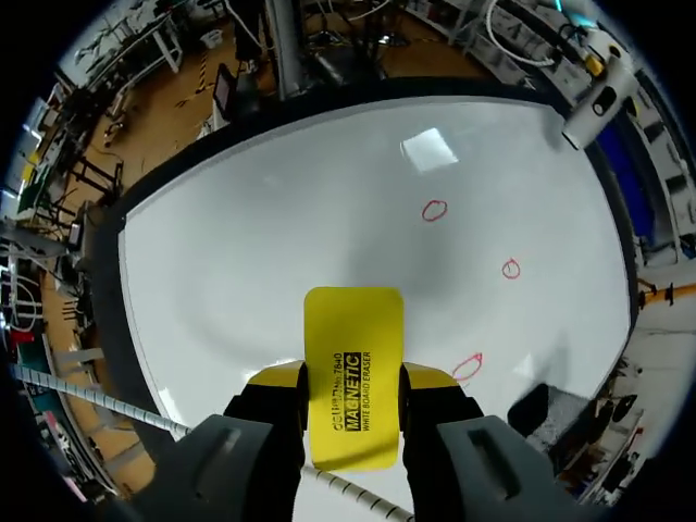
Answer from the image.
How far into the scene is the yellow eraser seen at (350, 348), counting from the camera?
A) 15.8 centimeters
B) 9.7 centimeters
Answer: B
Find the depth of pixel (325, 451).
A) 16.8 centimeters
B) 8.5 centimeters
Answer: B
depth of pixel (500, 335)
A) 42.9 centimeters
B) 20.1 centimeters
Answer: B
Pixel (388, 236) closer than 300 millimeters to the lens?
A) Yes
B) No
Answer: A
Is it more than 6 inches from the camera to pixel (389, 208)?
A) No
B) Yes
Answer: B
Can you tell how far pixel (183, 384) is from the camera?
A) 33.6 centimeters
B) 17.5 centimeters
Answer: B
